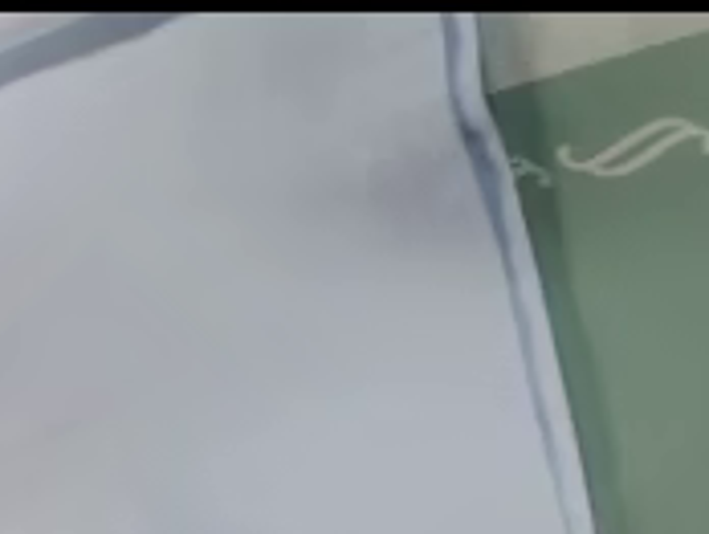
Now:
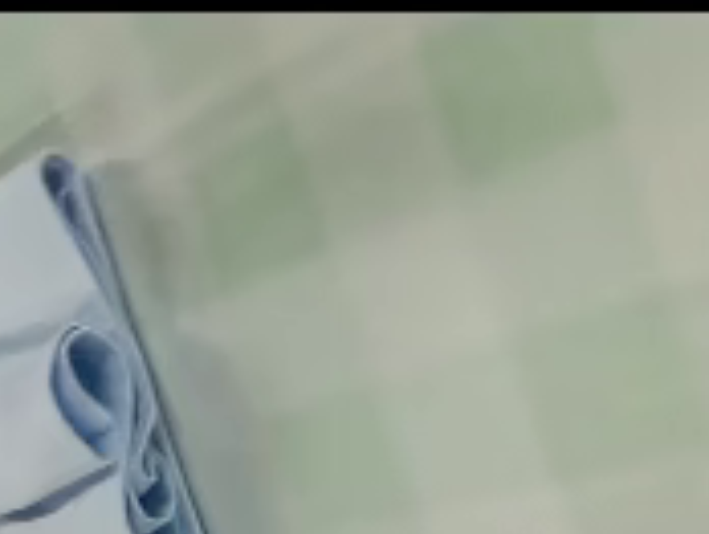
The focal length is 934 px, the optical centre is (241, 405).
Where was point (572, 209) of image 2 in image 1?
out of view
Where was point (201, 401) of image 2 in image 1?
out of view
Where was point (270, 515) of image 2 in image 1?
out of view
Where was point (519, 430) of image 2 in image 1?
out of view
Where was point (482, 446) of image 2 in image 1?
out of view
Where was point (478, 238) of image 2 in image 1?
out of view
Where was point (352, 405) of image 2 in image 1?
out of view
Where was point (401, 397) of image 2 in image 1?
out of view
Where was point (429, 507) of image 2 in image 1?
out of view
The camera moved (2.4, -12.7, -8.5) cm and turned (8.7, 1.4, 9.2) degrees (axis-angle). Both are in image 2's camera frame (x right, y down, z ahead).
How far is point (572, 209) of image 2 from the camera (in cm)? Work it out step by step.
In image 1: out of view, so can't triangulate
Depth by eye ≈ 23.2 cm
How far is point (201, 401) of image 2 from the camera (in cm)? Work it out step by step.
In image 1: out of view, so can't triangulate
Depth by eye ≈ 31.0 cm
